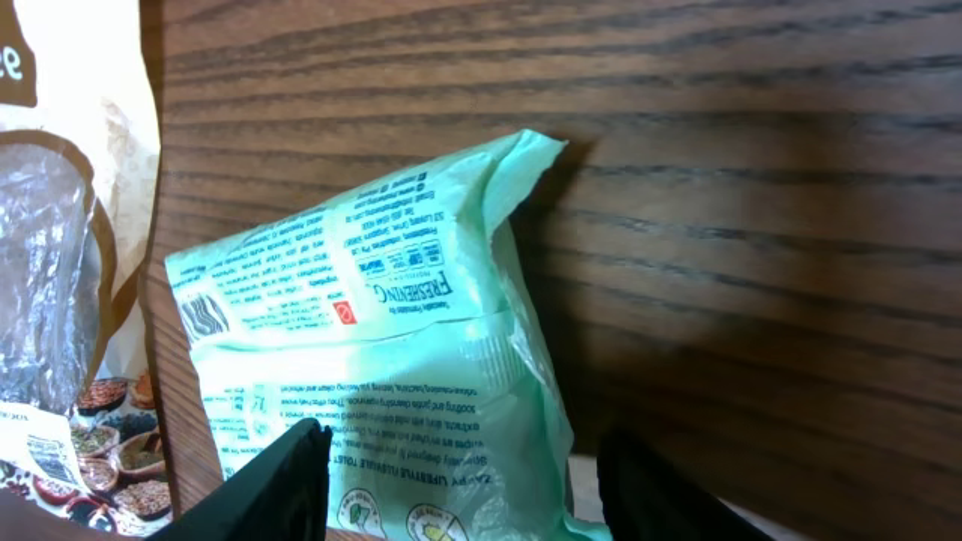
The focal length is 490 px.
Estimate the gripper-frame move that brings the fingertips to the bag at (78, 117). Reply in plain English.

128 millimetres left, 51 millimetres up and 88 millimetres forward to reach the bag at (78, 117).

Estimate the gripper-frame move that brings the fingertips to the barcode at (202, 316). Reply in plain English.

69 millimetres left, 10 millimetres up and 33 millimetres forward to reach the barcode at (202, 316).

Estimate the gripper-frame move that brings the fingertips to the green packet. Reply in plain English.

22 millimetres left, 24 millimetres up and 8 millimetres forward to reach the green packet.

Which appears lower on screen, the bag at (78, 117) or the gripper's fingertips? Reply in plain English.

In the photo, the gripper's fingertips appear lower than the bag at (78, 117).

